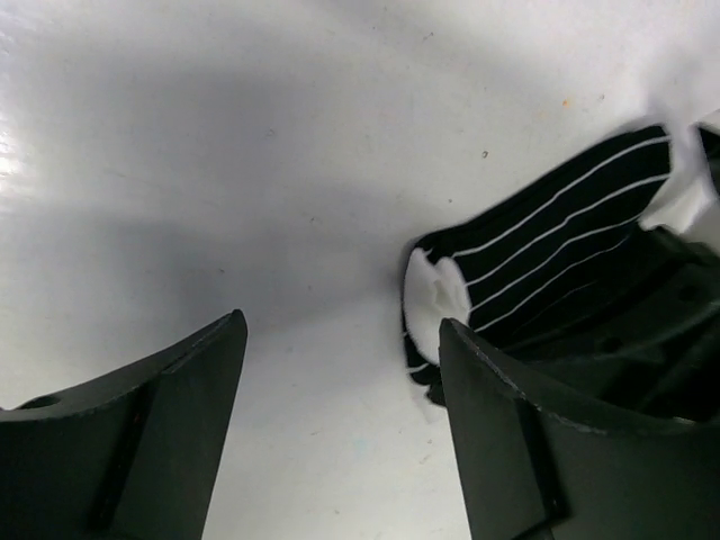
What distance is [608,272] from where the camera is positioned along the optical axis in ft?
0.644

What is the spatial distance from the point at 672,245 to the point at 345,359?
14.4 cm

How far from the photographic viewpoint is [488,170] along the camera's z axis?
180mm

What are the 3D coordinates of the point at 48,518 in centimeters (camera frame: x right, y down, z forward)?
(-4.3, 3.4, 6.1)

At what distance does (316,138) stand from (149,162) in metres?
0.051

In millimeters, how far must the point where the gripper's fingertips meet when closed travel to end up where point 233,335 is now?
35

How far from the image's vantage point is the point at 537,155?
0.188 m

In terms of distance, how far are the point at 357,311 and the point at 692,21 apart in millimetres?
194

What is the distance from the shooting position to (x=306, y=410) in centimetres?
19.8

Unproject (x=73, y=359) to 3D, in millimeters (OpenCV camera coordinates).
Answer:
(-92, 28, 141)

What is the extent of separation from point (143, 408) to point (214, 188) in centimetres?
7.6

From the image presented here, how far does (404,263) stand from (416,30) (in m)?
0.086

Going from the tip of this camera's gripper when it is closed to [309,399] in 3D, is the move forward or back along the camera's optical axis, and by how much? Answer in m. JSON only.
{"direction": "forward", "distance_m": 0.046}

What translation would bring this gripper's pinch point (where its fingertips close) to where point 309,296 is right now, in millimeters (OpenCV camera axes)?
(-13, -9, 21)

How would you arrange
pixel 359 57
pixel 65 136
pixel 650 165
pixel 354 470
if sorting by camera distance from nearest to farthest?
pixel 65 136
pixel 359 57
pixel 650 165
pixel 354 470

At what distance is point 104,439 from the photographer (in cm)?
6.8

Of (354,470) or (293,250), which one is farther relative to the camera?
(354,470)

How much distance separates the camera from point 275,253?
0.155 metres

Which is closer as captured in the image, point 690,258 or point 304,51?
point 304,51

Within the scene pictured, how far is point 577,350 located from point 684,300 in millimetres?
42

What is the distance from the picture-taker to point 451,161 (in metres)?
0.170

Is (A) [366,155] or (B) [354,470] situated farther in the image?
(B) [354,470]

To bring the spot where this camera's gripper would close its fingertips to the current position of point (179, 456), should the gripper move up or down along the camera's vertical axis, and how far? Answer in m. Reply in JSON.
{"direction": "down", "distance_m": 0.023}

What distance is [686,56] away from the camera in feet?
0.659

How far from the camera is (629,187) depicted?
0.209 meters

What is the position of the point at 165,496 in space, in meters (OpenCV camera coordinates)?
(-0.040, 0.046, 0.090)

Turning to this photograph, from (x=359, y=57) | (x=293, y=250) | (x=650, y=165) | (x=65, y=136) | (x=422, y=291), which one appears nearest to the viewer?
(x=65, y=136)
